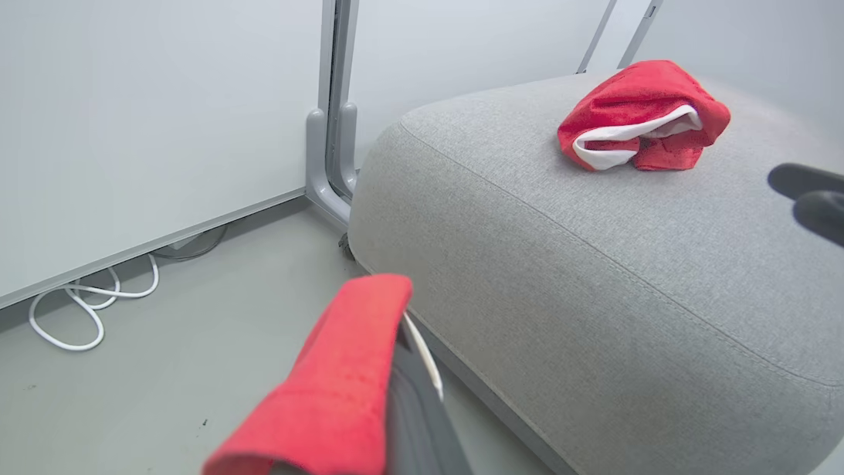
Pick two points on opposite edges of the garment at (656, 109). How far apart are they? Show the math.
Actual span ≈ 11.7 cm
Edge pixels: (606, 169), (687, 73)
Span in pixels = √((687 - 606)² + (169 - 73)²) = 126 px
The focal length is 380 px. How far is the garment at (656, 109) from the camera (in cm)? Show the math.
Depth = focal length × actual span / span in pixels = 380 × 11.7 / 126 = 35.3 cm
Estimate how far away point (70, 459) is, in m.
0.447
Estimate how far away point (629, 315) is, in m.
0.317
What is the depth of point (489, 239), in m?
0.395
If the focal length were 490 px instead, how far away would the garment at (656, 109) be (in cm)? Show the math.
Depth = focal length × actual span / span in pixels = 490 × 11.7 / 126 = 45.5 cm
